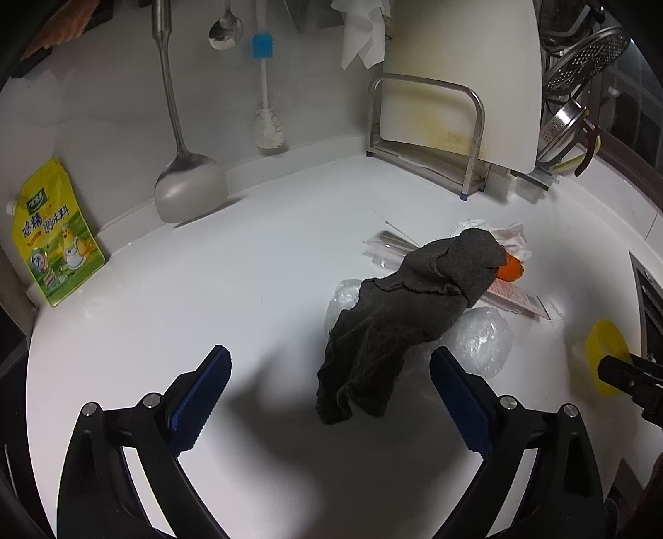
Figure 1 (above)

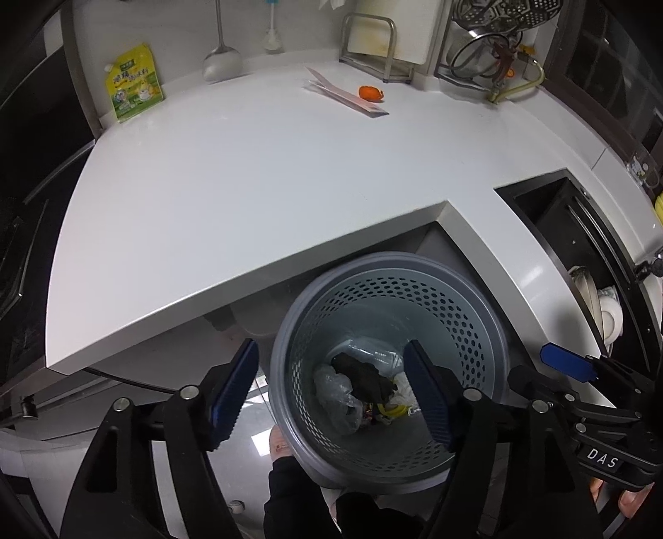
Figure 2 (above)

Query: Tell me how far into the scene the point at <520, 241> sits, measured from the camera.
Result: 0.232 meters
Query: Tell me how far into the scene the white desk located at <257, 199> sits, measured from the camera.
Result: 0.229 meters
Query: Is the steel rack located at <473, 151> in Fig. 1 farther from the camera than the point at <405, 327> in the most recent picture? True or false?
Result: false
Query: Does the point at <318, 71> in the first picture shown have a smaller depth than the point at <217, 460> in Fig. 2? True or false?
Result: true
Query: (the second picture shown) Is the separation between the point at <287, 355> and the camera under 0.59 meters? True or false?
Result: true
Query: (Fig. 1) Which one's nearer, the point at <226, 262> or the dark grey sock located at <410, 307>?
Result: the dark grey sock located at <410, 307>
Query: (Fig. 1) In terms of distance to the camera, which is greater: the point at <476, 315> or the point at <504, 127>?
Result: the point at <504, 127>
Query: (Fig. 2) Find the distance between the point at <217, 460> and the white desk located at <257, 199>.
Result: 0.961 meters
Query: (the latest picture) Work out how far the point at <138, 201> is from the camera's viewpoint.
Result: 0.223 meters
